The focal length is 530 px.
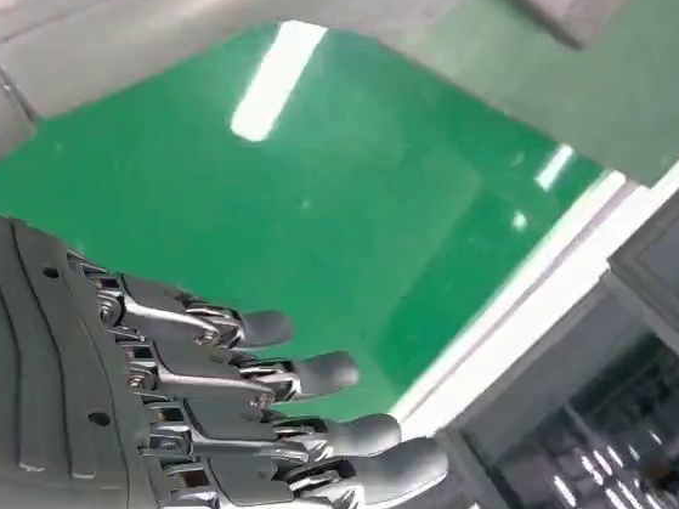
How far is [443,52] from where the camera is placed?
36.8cm

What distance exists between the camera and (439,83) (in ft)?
1.436

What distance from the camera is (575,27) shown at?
356 mm

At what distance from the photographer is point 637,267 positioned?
2.417m

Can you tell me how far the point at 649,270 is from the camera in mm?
2392

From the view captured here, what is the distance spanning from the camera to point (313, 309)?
0.604 metres

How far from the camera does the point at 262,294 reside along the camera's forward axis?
54.4 cm

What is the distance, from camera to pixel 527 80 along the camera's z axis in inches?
16.65

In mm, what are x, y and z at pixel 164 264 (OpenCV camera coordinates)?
(-153, 9, 457)

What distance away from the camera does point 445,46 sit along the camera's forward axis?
1.200ft
